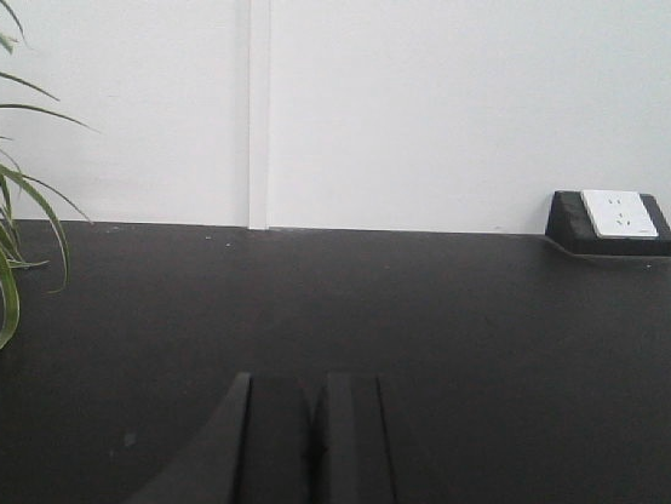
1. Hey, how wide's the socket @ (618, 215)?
About 8.9 centimeters.
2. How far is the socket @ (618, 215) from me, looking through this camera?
Roughly 83.8 centimeters from the viewpoint.
